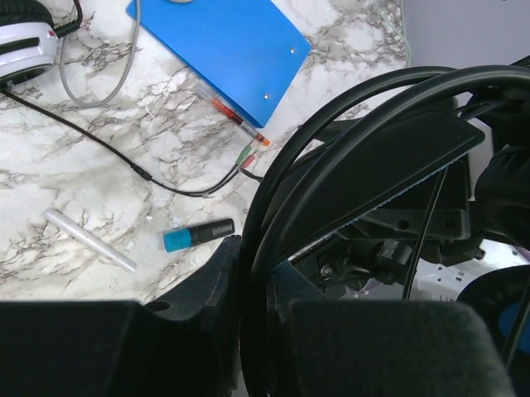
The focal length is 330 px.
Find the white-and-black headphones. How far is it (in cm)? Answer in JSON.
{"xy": [30, 36], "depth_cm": 26.4}
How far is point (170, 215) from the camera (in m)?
0.44
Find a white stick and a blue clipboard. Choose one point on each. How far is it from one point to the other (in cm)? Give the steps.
White stick: pixel (63, 222), depth ≈ 36.5 cm
Blue clipboard: pixel (240, 45), depth ≈ 45.6 cm
Offset in the image plane ≈ 31.3 cm
Depth offset = 45.6 − 36.5 = 9.1 cm
Straight-line distance = √(offset in the image plane² + depth offset²) = √(31.3² + 9.1²) = 32.6 cm
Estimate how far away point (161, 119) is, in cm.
41.9
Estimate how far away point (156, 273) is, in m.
0.44
